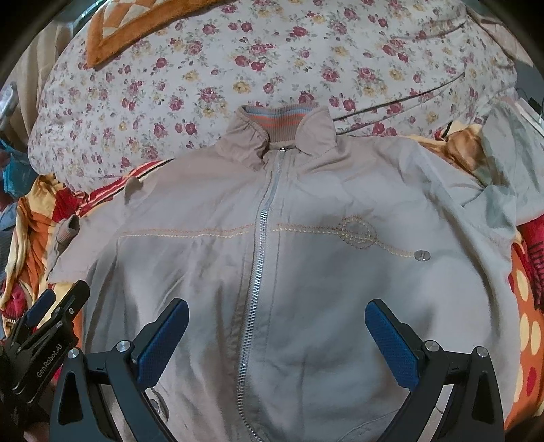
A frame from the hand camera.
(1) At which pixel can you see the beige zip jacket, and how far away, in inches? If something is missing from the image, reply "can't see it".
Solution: 306,272, 6.4 inches
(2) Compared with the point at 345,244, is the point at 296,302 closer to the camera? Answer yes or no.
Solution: Yes.
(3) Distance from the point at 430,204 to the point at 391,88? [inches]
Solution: About 8.7 inches.
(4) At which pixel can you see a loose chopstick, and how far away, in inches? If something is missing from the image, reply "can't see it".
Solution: can't see it
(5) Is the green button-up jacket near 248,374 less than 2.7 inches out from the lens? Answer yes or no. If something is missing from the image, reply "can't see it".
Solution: can't see it
